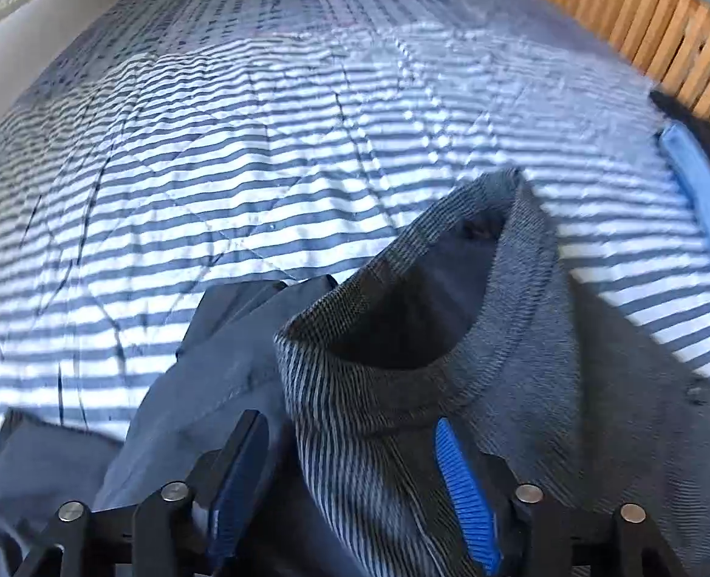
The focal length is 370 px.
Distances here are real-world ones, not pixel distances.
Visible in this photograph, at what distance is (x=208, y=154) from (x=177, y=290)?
151mm

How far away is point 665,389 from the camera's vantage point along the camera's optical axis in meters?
0.206

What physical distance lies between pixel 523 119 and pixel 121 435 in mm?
483

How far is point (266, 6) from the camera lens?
61.1cm

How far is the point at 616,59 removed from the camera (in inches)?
23.75

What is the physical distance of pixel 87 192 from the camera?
297 millimetres

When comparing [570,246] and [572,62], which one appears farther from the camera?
[572,62]

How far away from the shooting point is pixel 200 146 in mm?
328

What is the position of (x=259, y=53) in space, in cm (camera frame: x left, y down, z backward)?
(13.1, -33.1, -42.9)

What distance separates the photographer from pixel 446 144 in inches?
12.91

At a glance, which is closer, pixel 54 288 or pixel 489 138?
pixel 54 288

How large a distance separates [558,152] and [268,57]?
38.2cm

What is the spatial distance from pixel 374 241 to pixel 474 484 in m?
0.209

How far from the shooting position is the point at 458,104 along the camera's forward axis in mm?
366

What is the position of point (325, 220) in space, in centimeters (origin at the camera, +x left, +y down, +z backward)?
(2.2, -5.2, -27.8)

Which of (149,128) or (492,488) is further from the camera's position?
(149,128)

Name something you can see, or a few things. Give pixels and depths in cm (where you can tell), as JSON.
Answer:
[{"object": "dark blue garment", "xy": [157, 429]}, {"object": "striped bedspread", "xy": [229, 149], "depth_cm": 32.3}]

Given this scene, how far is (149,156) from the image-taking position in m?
0.323
